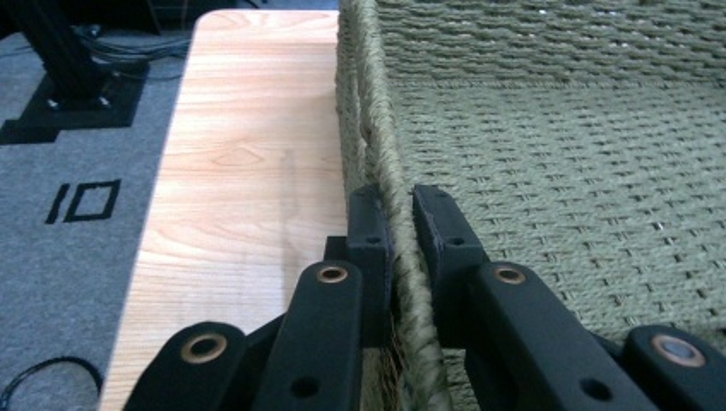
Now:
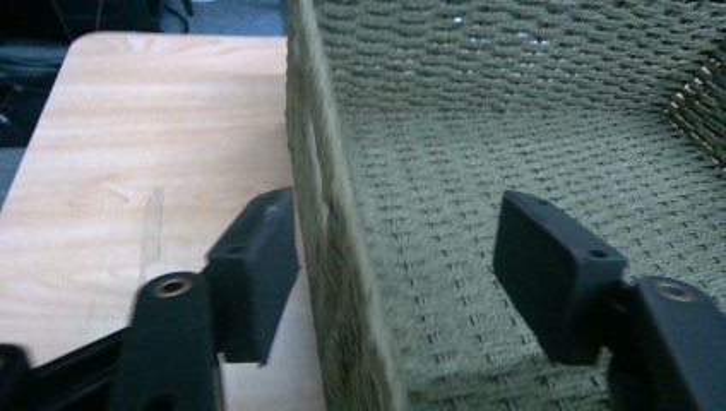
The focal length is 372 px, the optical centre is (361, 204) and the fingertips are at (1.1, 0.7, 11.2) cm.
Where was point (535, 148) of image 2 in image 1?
[601, 120]
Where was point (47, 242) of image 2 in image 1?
[199, 195]
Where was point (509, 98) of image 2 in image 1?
[575, 66]
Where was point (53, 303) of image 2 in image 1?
[213, 248]
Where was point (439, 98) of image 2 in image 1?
[495, 65]
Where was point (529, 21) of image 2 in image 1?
out of view
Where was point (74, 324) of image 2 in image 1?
[231, 267]
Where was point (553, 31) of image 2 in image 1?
out of view
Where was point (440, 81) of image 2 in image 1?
[498, 45]
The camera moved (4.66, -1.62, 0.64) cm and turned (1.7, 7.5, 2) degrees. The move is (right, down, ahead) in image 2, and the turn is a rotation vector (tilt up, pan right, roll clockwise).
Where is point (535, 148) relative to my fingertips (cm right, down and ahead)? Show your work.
Same point in image 1: (601, 120)
Lens distortion: small
Corrected for the turn = (601, 120) rotated by (-1.7, -7.5, -2) degrees = (533, 130)
Disparity in y = 130 - 148 = -18 px
Pixels from centre = 130 - 204 = -74 px
Depth = (focal length × move down - pixels from centre × move ahead) / disparity = (372 × (-1.62) - (-74) × 0.64) / (-18) = (-602.64 - (-47.36)) / (-18) = -555.28 / (-18) = 30.8 cm
Right of the camera ≈ 14.5 cm
Down from the camera ≈ -4.8 cm
Offset = (right, down, depth) - fingertips = (14.5, -4.8, 30.8) - (1.1, 0.7, 11.2) = (13.4, -5.5, 19.6) cm
Would the fingertips close on that exact spot? no
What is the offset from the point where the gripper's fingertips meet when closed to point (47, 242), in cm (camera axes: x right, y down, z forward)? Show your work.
Same point in image 1: (199, 195)
Lens distortion: small
Corrected for the turn = (199, 195) rotated by (-1.7, -7.5, -2) degrees = (137, 213)
Disparity in x = 137 - 47 = 90 px
Pixels from centre = 137 - 361 = -224 px
Depth = (focal length × move right - pixels from centre × move ahead) / disparity = (372 × 4.66 - (-224) × 0.64) / 90 = (1733.52 - (-143.36)) / 90 = 1876.88 / 90 = 20.9 cm
Right of the camera ≈ -17.9 cm
Down from the camera ≈ 2.1 cm
Offset = (right, down, depth) - fingertips = (-17.9, 2.1, 20.9) - (1.1, 0.7, 11.2) = (-19.0, 1.4, 9.7) cm
Would the fingertips close on that exact spot? no
